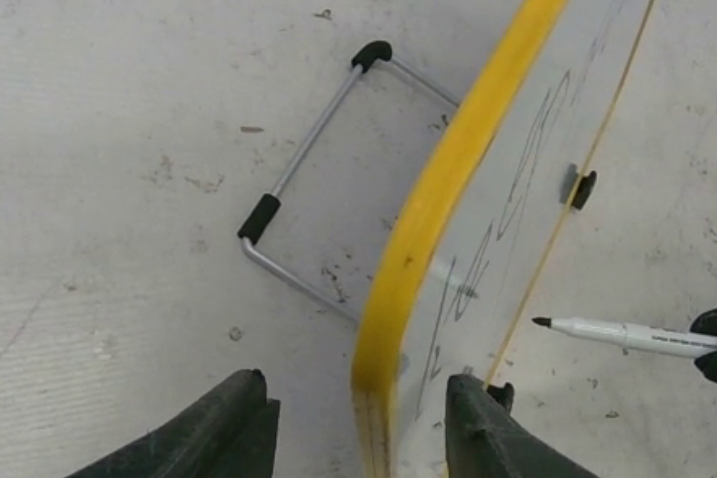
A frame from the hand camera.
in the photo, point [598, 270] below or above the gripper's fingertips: above
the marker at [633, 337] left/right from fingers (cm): right by 10.2
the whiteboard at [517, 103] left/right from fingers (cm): right by 2.7
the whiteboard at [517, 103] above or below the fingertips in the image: above
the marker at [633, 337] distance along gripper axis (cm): 8.2
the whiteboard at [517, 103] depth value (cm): 10.9
